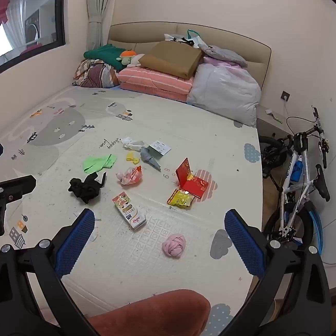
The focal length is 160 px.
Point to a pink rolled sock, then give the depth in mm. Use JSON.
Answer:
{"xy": [174, 245], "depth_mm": 406}

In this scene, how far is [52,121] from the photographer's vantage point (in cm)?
81.7

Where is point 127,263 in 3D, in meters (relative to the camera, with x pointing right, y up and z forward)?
(-0.116, -0.281, 0.397)

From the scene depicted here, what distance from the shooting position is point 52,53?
857mm

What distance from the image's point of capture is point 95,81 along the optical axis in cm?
114.8

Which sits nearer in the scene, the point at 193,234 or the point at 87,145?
the point at 193,234

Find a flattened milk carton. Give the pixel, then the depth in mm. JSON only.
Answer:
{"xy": [129, 214], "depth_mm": 463}

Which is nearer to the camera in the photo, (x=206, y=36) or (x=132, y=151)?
(x=132, y=151)

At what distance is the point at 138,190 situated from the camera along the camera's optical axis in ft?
1.861

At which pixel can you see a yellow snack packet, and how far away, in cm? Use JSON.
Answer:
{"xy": [181, 198], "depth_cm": 53.5}

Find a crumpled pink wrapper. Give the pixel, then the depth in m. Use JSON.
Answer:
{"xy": [130, 176], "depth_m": 0.546}

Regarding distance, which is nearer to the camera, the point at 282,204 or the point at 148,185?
the point at 148,185

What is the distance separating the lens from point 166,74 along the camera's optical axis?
0.998m

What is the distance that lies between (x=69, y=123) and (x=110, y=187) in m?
0.571

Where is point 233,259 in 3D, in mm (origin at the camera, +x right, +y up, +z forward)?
(216, -292, 421)

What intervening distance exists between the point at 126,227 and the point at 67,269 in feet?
1.424

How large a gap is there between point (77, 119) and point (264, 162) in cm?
150.9

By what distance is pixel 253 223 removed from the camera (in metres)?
0.509

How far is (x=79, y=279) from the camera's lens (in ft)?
1.093

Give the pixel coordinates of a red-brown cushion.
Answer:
(149, 313)

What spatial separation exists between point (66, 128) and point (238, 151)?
0.970 meters

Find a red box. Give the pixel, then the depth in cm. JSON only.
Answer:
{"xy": [192, 181], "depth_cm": 61.8}

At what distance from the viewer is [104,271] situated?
36.8cm
